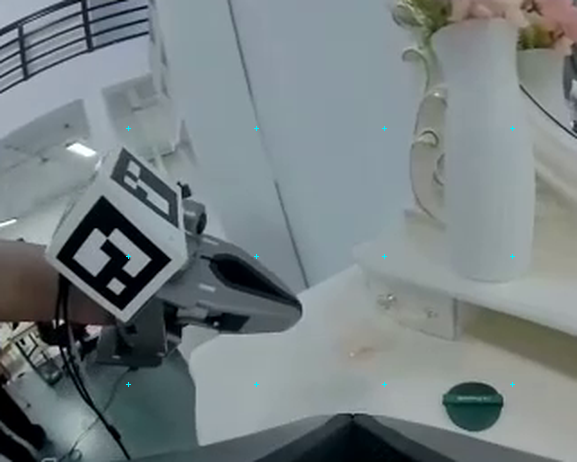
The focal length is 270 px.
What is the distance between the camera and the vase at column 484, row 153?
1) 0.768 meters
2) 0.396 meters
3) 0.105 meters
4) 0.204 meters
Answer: 4) 0.204 meters
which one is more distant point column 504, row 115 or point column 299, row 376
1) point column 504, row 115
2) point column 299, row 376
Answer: 2) point column 299, row 376
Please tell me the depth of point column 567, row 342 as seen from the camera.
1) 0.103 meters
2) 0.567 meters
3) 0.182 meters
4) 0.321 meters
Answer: 3) 0.182 meters
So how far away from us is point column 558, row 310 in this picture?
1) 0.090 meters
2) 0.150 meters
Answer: 2) 0.150 meters
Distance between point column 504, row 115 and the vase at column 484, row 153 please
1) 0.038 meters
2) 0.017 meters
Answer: 1) 0.038 meters
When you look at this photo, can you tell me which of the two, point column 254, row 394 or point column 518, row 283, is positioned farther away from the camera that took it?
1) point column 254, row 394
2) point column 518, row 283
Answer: 1) point column 254, row 394
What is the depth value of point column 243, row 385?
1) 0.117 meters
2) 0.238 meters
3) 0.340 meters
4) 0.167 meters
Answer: 3) 0.340 meters
